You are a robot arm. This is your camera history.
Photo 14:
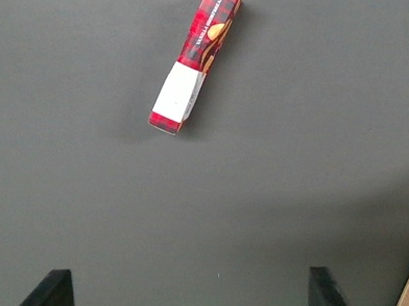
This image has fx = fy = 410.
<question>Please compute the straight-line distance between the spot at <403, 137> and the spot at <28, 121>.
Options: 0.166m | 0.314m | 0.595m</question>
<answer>0.595m</answer>
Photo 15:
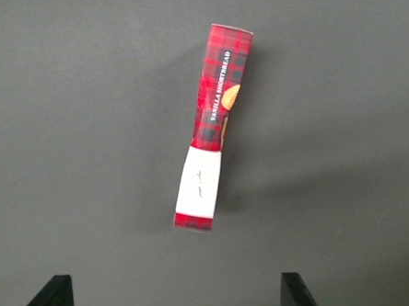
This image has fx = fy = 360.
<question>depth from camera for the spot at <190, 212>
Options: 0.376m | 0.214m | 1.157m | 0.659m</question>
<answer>0.376m</answer>
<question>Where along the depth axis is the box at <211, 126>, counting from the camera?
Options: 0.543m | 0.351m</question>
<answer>0.351m</answer>
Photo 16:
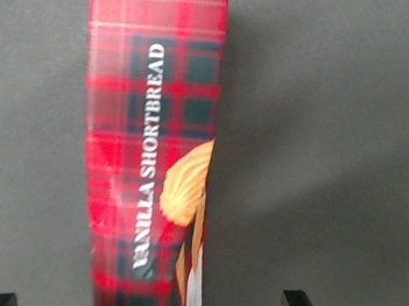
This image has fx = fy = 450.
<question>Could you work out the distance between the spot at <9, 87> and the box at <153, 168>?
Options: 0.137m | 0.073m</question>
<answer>0.137m</answer>
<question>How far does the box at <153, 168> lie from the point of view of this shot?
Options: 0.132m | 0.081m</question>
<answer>0.132m</answer>
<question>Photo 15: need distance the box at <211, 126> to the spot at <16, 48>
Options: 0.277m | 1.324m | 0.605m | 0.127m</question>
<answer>0.277m</answer>
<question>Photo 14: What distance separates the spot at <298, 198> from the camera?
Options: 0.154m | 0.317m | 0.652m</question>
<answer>0.652m</answer>
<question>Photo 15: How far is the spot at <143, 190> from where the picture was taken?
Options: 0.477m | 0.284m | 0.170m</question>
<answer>0.477m</answer>
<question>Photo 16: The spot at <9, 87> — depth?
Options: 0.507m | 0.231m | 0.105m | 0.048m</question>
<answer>0.231m</answer>
